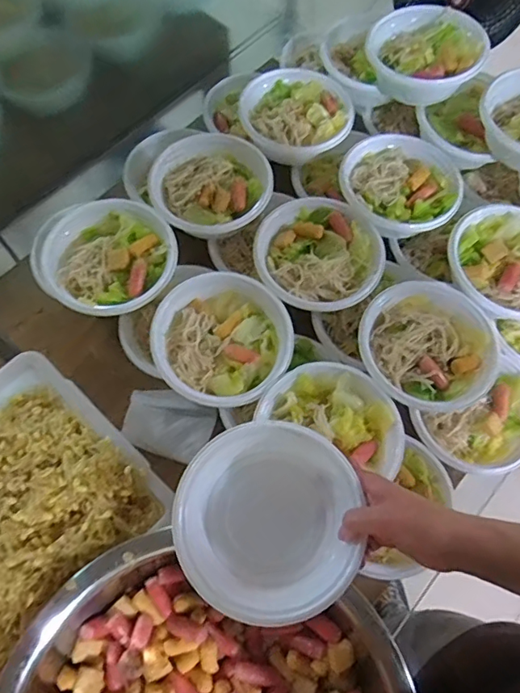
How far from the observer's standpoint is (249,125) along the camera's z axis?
29.25 inches

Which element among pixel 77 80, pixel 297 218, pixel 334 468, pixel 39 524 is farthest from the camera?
pixel 77 80

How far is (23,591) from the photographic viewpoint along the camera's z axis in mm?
508

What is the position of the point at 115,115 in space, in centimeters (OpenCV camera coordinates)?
(-27.2, -43.5, 96.4)

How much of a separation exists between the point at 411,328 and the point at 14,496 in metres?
0.50

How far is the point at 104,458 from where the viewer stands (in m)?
0.57

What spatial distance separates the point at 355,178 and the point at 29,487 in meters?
0.57

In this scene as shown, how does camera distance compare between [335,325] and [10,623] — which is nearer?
[10,623]

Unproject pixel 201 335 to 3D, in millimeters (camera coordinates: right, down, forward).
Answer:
(-71, -13, 619)

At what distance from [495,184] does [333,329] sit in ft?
1.13

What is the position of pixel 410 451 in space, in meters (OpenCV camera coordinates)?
(0.185, 0.129, 0.628)

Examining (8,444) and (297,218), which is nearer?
(8,444)

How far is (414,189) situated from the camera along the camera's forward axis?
0.71 m

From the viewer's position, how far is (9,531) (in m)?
0.54

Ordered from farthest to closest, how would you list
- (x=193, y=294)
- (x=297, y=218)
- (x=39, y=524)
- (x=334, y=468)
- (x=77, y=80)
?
1. (x=77, y=80)
2. (x=297, y=218)
3. (x=193, y=294)
4. (x=39, y=524)
5. (x=334, y=468)

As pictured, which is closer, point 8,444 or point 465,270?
point 8,444

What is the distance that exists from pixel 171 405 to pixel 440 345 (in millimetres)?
354

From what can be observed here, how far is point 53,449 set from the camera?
0.58m

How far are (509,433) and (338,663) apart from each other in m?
0.34

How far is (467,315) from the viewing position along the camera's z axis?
649 millimetres

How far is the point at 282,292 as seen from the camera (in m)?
0.64

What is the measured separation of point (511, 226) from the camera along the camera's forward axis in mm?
681

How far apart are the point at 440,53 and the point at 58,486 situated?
0.74 metres
